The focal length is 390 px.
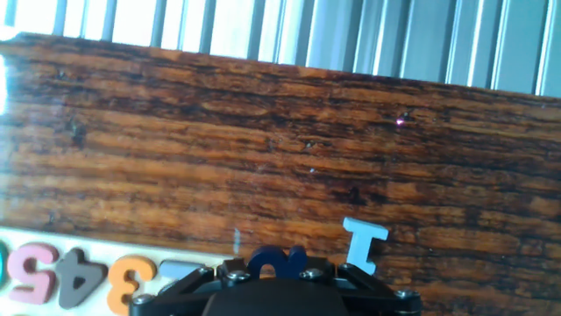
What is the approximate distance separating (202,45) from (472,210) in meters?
0.26

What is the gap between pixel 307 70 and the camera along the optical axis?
330 millimetres

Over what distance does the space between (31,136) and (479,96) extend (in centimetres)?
37.2

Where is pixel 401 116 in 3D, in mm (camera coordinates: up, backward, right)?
(32, -332, 99)

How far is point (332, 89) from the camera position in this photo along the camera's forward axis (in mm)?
330

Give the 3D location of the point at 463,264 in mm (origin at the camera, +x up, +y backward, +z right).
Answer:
(-93, -335, 152)

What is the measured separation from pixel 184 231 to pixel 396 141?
0.19 metres

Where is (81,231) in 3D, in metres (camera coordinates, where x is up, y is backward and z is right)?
(-0.063, -0.327, -0.165)

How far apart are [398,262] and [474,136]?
123 mm

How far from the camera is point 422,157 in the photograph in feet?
1.09

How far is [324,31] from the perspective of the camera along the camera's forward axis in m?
0.33

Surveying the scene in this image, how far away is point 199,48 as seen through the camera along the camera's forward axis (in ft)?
1.08

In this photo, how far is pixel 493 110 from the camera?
0.33 m

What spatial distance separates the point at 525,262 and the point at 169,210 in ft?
0.99

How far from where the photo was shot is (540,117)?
33.5 centimetres

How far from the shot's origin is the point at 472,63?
1.094ft

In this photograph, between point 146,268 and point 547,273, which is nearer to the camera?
point 146,268

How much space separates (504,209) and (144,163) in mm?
304

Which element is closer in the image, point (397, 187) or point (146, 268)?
point (146, 268)

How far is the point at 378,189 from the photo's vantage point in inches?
13.09
